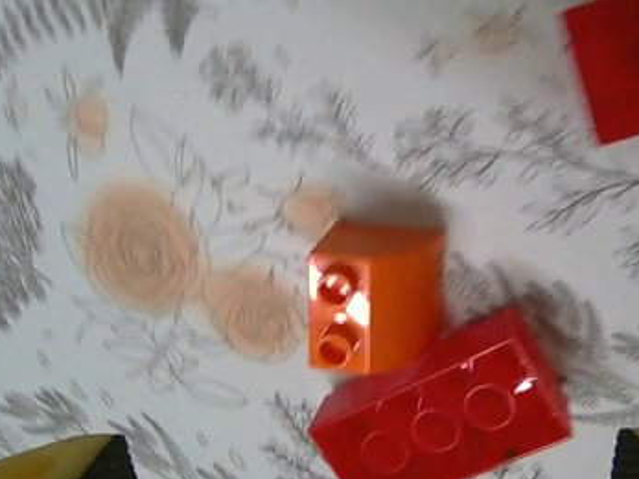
To widen the gripper's gap from the red brick at (444, 411), is a move to the left or to the right needed?
left
Can you tell me whether the orange brick at (371, 290) is more than 5.9cm from the gripper's fingertips in a straight line?
yes
Tell me whether the orange brick at (371, 290) needs to go down or up in the image to reach the red brick at (444, 411).
down
So if the arm pushes the gripper 6cm forward, do the fingertips end up past the red brick at (444, 411) or not?
no
